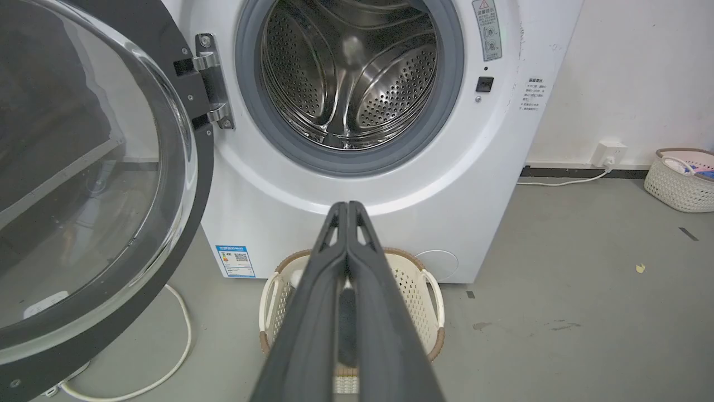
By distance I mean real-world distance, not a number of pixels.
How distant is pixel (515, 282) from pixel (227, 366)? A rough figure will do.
69 cm.

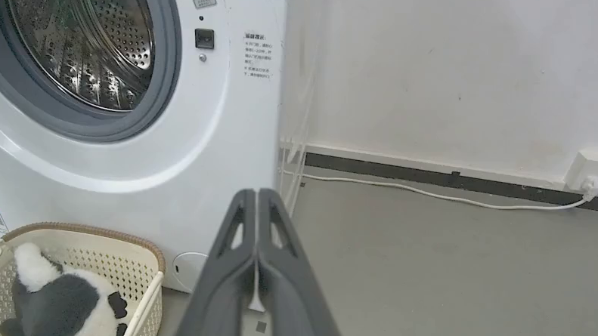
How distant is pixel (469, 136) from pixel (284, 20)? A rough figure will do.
74 cm.

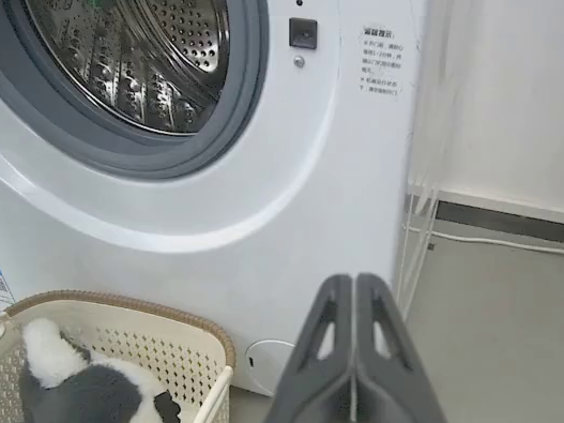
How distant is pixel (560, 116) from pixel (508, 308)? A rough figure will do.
34 cm.

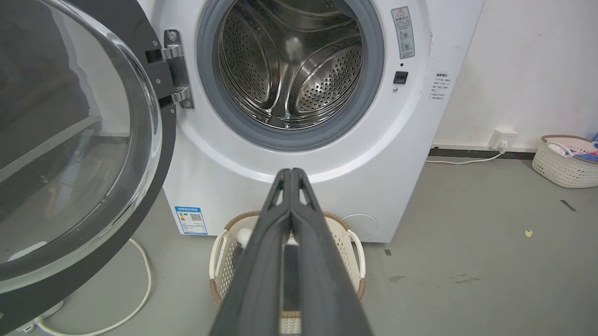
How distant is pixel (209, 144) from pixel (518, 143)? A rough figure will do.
139 cm.

